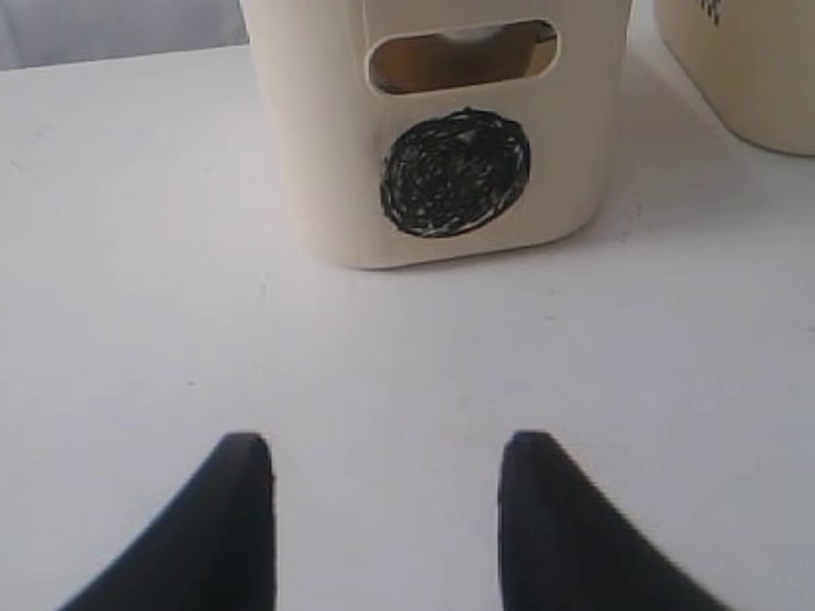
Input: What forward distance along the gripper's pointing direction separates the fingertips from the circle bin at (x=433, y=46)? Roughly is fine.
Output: 36 centimetres
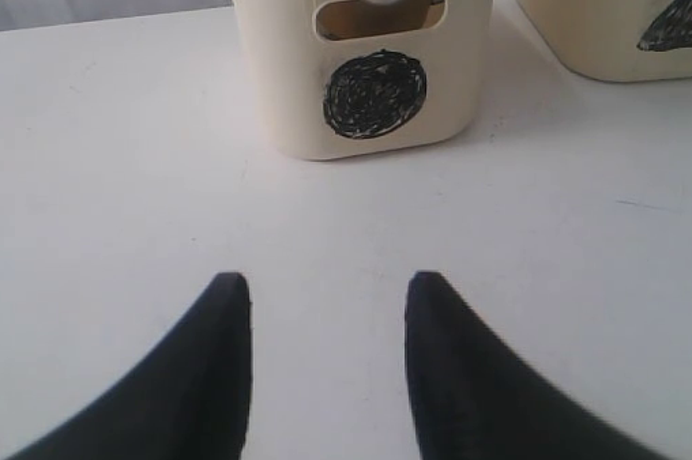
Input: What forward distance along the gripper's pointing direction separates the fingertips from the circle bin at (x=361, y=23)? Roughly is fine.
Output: 36 centimetres
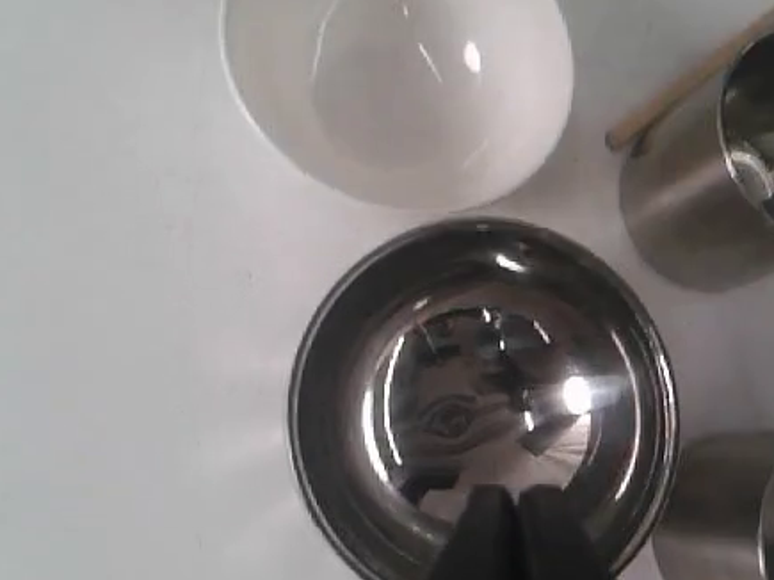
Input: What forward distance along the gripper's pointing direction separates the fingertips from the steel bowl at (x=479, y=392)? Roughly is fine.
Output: 14 centimetres
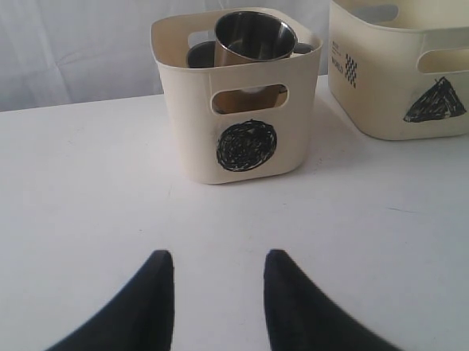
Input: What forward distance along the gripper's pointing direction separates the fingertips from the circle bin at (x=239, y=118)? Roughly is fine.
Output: 34 centimetres
